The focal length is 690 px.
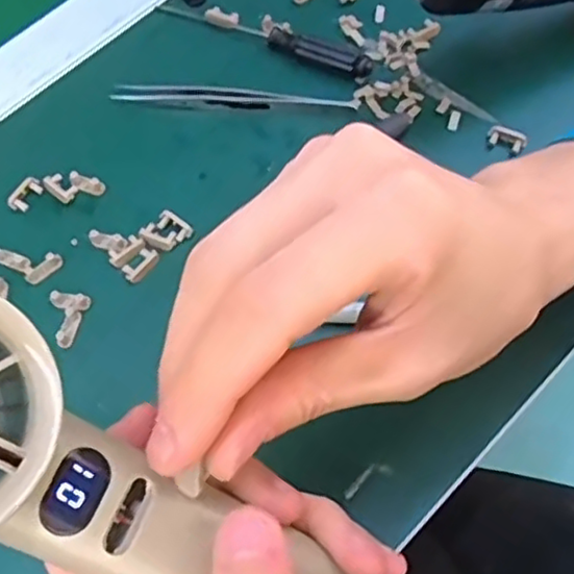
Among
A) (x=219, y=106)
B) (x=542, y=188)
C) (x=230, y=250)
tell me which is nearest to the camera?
(x=230, y=250)

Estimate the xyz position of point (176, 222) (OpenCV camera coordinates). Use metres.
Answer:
(-0.055, -0.032, 0.344)

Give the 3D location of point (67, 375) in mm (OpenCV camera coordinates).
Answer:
(-102, 41, 318)

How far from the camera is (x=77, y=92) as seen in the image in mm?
380

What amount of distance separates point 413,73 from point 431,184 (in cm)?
24.4

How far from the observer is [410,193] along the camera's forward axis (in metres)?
0.154

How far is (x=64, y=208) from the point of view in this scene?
1.160 feet

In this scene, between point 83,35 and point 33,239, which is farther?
point 83,35

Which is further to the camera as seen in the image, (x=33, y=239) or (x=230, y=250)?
(x=33, y=239)

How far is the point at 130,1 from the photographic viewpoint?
411mm

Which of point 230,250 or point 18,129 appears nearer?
point 230,250

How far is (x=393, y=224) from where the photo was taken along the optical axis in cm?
15.1

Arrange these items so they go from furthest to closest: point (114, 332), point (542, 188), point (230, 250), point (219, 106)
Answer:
point (219, 106)
point (114, 332)
point (542, 188)
point (230, 250)

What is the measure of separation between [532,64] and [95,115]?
0.800 ft

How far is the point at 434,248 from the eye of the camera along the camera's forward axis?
157 mm

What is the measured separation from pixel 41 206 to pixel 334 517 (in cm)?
23.4

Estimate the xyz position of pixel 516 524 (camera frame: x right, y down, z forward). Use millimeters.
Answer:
(145, 150, 435)

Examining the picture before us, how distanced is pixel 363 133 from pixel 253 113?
0.207 m

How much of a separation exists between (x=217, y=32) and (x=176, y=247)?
0.137 metres

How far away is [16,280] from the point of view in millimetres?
336

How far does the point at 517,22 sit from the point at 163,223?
0.212m

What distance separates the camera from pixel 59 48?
398mm

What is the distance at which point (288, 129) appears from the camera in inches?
14.33
